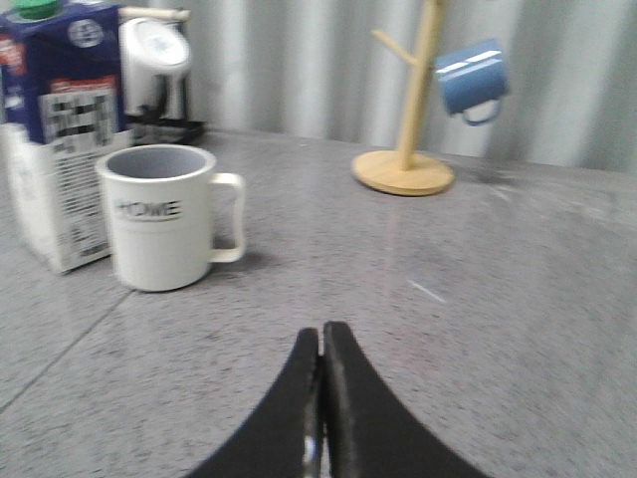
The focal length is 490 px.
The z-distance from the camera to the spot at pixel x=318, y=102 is 78 centimeters.
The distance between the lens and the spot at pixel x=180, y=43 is 63 centimeters.
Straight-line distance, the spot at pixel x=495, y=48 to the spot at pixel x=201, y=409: 45 centimeters.
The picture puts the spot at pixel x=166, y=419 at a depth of 28 centimeters.
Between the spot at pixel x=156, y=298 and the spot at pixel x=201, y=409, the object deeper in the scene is the spot at pixel x=156, y=298.
